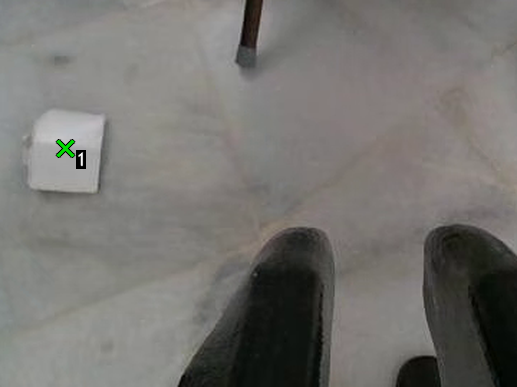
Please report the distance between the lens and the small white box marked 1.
Its depth is about 73.4 cm.
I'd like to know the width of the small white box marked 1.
I'd estimate 9.7 cm.
